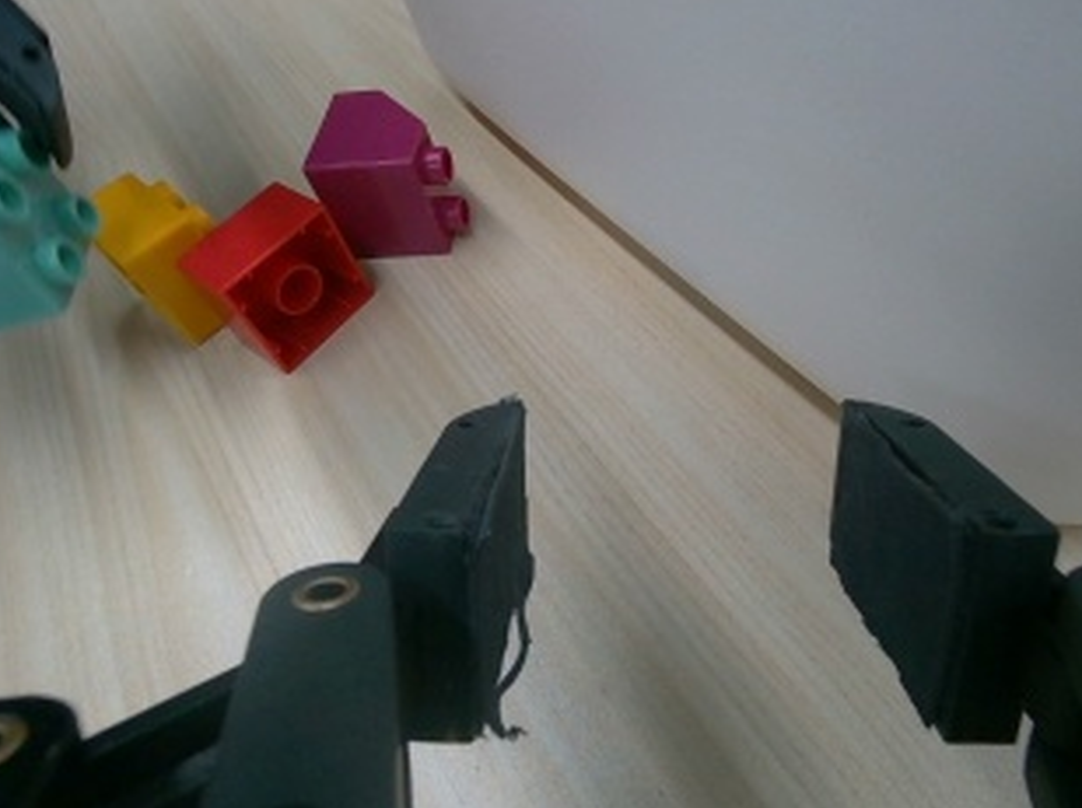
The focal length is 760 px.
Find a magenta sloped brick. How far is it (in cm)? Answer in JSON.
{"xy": [383, 173], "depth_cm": 18.6}
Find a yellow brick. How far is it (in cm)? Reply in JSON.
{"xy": [166, 253], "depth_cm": 18.2}
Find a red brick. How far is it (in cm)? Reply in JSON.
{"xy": [285, 274], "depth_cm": 17.9}
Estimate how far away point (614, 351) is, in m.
0.183
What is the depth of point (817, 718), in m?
0.133
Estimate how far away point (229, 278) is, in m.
0.168
